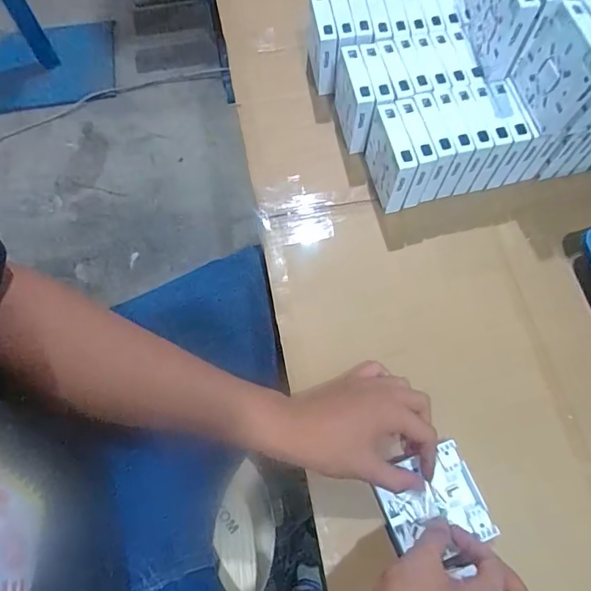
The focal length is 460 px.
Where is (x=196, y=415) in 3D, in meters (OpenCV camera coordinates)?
(-0.082, 0.099, 0.377)

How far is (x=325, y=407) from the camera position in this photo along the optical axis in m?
0.395

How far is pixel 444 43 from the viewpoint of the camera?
53.4 cm

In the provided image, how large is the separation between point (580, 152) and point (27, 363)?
0.588 meters

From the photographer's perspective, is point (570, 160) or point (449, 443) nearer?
point (449, 443)

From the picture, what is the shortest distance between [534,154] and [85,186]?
53.15 inches

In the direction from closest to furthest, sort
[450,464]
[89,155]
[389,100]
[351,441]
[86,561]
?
1. [86,561]
2. [351,441]
3. [450,464]
4. [389,100]
5. [89,155]

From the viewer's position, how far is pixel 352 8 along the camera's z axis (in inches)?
21.80

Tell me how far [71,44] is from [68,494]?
5.853 feet

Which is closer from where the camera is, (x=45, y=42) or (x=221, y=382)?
(x=221, y=382)

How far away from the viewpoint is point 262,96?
621 millimetres

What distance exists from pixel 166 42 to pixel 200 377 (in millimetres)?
1696

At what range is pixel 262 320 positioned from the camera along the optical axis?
1.716 ft

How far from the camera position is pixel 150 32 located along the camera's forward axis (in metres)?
1.711

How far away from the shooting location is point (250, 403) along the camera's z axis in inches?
15.21

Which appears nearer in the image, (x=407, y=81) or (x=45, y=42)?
(x=407, y=81)

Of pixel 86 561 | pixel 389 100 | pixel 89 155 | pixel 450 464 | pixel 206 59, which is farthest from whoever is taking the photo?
pixel 206 59

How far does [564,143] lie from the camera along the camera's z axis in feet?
1.620

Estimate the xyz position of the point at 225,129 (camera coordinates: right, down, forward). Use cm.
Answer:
(-22.5, -53.4, 147.4)

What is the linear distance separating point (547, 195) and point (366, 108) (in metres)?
0.240

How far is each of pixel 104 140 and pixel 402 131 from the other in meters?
1.347

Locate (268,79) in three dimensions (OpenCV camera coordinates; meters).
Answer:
(-0.038, -0.298, 0.634)

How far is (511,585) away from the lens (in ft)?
1.183
